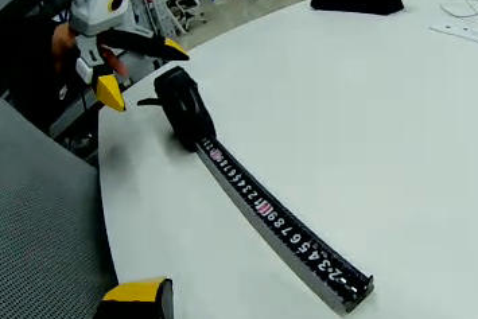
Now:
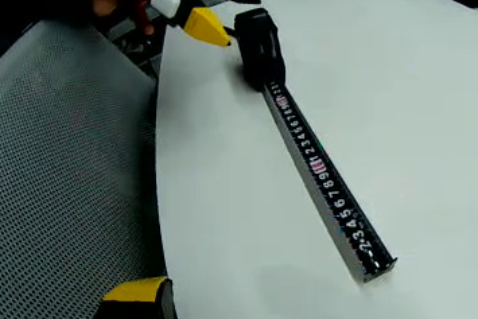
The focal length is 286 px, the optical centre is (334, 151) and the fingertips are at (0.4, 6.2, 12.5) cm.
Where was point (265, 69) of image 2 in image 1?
[194, 127]
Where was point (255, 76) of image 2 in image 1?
[185, 136]
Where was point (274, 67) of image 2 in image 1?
[201, 123]
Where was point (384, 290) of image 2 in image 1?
[370, 315]
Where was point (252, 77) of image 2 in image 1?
[183, 139]
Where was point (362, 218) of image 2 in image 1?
[323, 247]
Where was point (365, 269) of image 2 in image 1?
[342, 299]
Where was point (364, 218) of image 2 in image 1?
[325, 246]
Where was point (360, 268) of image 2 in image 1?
[337, 299]
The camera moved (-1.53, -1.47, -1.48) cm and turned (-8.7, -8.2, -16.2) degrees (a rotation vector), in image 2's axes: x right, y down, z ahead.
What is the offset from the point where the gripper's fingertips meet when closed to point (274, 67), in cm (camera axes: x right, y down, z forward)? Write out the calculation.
In image 1: (201, 123)
Lens distortion: too large to triangulate
Depth ≈ 30.9 cm
Right of the camera ≈ -6.8 cm
Down from the camera ≈ -9.4 cm
From the fingertips = (right, down, depth) − fingertips = (-6.8, -9.4, 30.9) − (0.4, 6.2, 12.5) = (-7.2, -15.6, 18.4) cm
Between the fingers? no
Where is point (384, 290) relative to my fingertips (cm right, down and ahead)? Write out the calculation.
In image 1: (370, 315)
Lens distortion: too large to triangulate
Depth ≈ 18.4 cm
Right of the camera ≈ 3.5 cm
Down from the camera ≈ 9.8 cm
From the fingertips = (right, down, depth) − fingertips = (3.5, 9.8, 18.4) − (0.4, 6.2, 12.5) = (3.1, 3.6, 5.9) cm
Between the fingers? no
